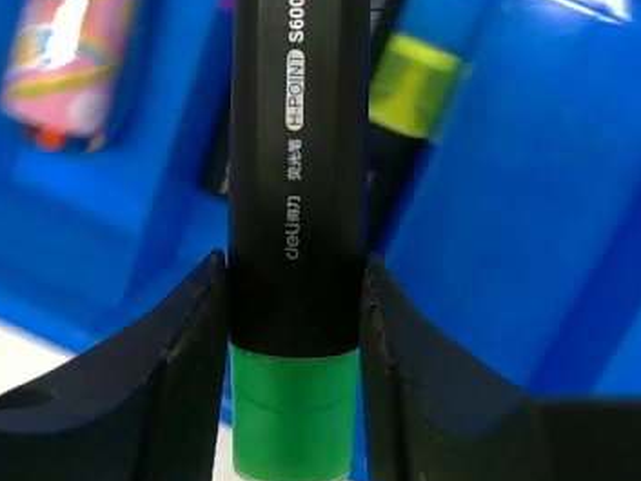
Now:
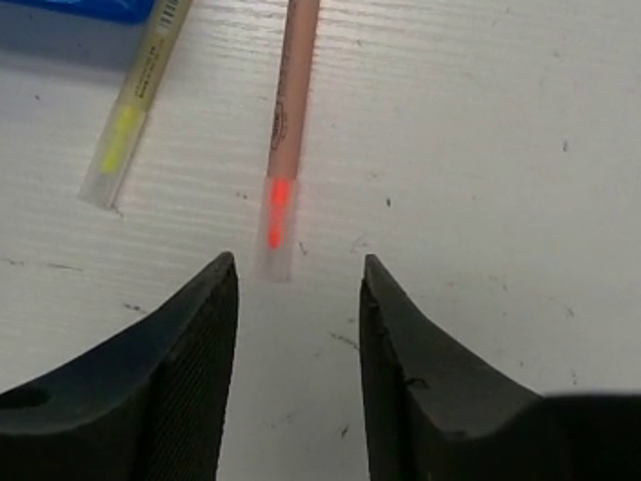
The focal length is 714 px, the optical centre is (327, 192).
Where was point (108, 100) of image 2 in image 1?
out of view
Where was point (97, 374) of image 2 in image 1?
on the gripper
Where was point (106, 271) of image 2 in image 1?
out of view
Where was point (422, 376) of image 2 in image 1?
on the gripper
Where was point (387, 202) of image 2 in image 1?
out of view
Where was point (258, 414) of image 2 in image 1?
out of view
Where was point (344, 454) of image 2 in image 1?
out of view
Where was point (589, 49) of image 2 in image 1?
out of view
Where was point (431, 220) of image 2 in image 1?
out of view
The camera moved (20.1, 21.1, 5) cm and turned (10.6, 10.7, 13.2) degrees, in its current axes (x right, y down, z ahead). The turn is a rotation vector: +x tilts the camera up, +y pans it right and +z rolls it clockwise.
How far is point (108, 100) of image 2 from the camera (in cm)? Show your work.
In image 1: out of view, so can't triangulate
Depth by eye ≈ 26.2 cm
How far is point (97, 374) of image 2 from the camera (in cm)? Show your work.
In image 1: it moves with the camera, so can't triangulate
Depth by eye ≈ 8.5 cm
